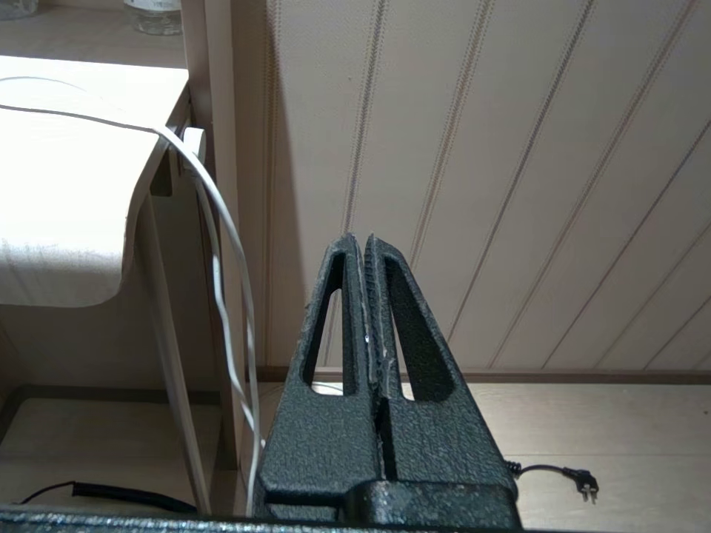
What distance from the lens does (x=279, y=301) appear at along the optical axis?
0.85 meters

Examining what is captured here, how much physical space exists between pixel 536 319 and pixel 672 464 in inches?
17.34

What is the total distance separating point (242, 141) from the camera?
625 mm

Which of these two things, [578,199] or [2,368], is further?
[2,368]

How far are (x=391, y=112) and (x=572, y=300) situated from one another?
513mm

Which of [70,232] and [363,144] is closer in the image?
[70,232]

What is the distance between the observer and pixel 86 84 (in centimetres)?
34.4

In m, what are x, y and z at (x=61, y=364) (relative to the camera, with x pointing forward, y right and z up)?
(0.889, -0.576, -0.192)

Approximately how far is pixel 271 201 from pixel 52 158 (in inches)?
17.16

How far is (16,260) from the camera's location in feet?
0.72

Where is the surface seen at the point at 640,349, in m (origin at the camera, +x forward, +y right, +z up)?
(1.021, 0.578, -0.171)

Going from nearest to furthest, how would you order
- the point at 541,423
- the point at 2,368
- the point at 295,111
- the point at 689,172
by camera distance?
1. the point at 295,111
2. the point at 689,172
3. the point at 2,368
4. the point at 541,423

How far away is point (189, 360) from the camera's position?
0.84 meters

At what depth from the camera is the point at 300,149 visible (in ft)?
2.08

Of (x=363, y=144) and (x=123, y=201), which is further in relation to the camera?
(x=363, y=144)

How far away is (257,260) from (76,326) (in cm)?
36.1

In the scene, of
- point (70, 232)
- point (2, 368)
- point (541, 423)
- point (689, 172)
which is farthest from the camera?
point (541, 423)

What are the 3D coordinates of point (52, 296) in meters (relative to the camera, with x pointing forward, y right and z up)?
(0.242, -0.162, -0.016)

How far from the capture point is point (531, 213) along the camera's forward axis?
742 mm

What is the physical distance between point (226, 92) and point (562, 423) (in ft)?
3.11

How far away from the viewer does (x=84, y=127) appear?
0.30 metres

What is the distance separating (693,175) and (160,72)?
0.74 metres

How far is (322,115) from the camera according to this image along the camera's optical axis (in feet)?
1.97
